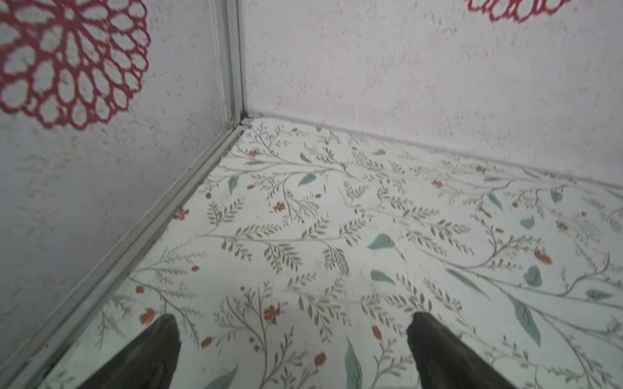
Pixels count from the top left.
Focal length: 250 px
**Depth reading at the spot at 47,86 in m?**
0.181 m

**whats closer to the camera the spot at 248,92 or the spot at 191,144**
the spot at 191,144

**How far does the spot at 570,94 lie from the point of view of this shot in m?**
0.377 m

